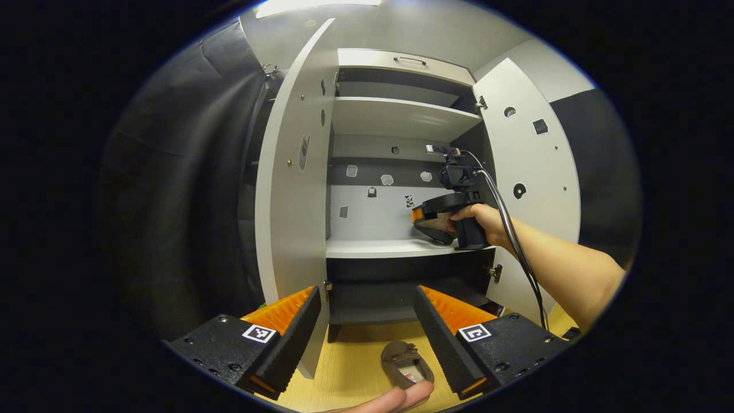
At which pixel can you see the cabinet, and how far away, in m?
(401, 117), 0.496 m

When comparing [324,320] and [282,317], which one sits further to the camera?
[324,320]

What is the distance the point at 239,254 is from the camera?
573 mm

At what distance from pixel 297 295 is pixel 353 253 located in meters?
0.265

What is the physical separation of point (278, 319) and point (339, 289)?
1.676ft

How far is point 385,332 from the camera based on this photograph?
0.436 m

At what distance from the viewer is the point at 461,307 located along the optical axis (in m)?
0.096

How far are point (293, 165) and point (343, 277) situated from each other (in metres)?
0.557

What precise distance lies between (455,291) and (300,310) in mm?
556

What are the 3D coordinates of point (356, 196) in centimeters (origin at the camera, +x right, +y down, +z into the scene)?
(-3.4, -5.2, 63.2)

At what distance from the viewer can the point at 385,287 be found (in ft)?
1.845

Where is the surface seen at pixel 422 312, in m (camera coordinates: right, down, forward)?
(0.043, 0.089, 0.115)

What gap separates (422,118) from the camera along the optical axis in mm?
493

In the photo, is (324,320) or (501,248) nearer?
(324,320)

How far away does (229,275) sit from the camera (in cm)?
48.5

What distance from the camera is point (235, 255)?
21.72 inches

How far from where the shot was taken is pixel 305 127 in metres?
0.200

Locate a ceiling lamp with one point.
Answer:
(319, 6)
